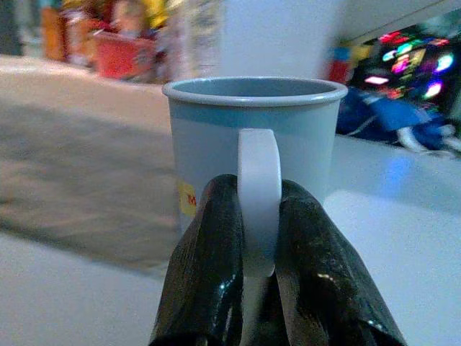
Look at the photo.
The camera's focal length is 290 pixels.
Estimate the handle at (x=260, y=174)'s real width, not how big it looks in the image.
Around 0.4 inches
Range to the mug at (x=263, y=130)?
Around 4.1 inches
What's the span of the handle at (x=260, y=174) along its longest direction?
Around 1.9 inches
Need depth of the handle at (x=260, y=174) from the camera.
Around 3.1 inches
